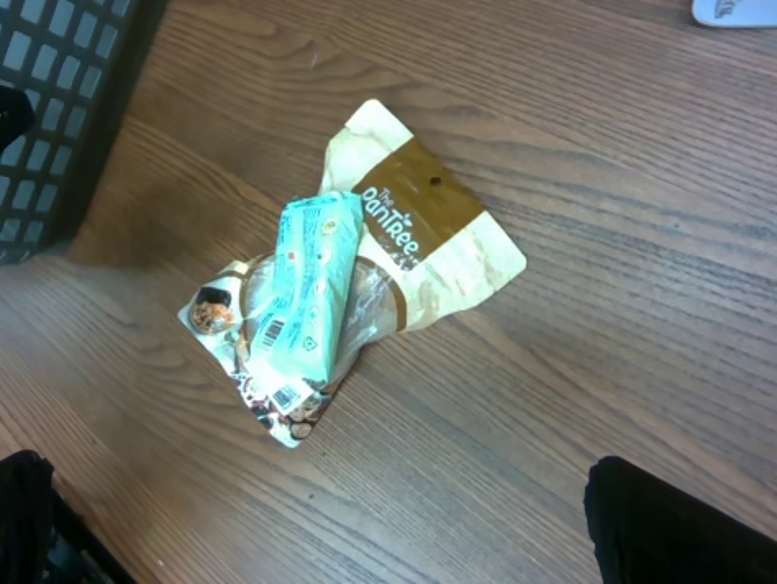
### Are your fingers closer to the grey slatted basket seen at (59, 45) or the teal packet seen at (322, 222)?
The teal packet.

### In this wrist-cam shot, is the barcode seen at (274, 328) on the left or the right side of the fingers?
Left.

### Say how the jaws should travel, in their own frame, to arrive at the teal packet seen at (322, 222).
0.9 cm left, 3.3 cm down, 25.6 cm forward.

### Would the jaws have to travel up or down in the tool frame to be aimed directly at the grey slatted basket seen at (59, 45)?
Up.

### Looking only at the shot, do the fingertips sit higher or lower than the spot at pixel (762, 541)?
Higher.

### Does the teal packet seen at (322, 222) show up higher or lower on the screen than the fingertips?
Higher.

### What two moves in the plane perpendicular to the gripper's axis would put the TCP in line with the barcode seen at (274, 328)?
4.2 cm left, 10.8 cm down.

